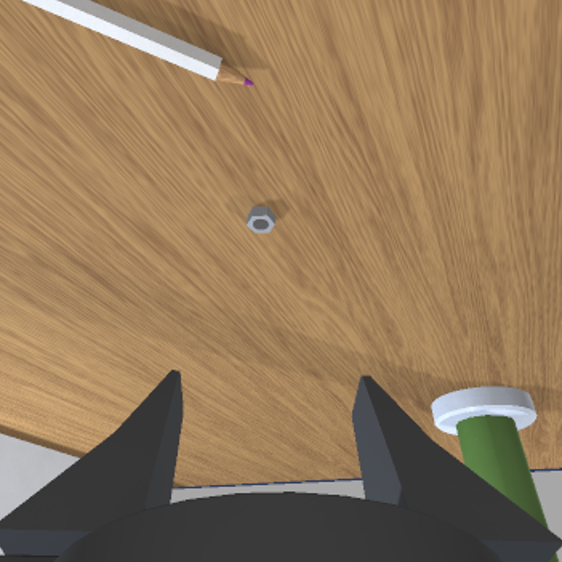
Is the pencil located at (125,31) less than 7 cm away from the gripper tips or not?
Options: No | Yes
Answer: No
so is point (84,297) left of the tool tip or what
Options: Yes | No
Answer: Yes
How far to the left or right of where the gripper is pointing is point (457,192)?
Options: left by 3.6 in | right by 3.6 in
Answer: right by 3.6 in
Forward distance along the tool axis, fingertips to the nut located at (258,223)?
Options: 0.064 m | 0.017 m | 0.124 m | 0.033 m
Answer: 0.124 m
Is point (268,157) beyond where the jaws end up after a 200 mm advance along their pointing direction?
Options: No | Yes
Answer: No
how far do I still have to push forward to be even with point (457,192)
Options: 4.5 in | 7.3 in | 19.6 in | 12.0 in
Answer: 4.5 in
